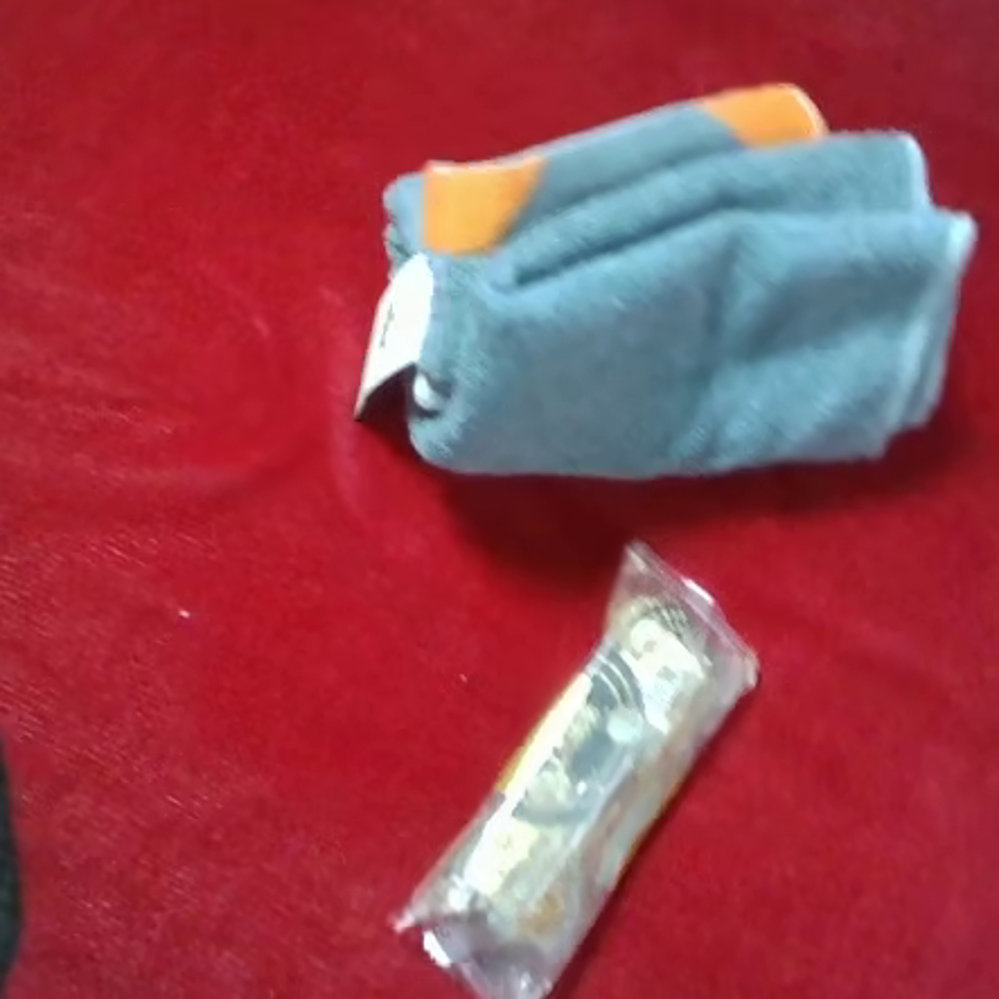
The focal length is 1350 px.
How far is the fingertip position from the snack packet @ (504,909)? 290 millimetres
